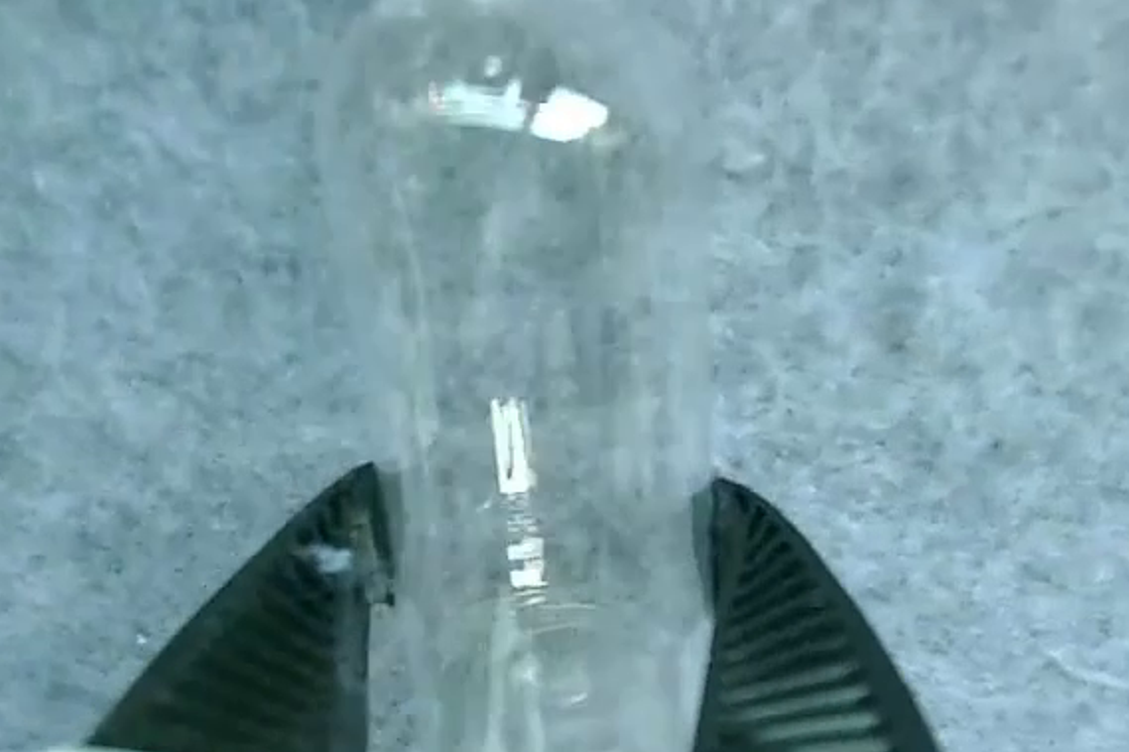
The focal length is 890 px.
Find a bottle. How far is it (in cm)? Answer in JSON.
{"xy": [516, 205], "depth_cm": 11.3}
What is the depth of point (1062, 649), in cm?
14.7
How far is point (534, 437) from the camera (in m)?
0.126
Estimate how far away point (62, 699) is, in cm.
15.7
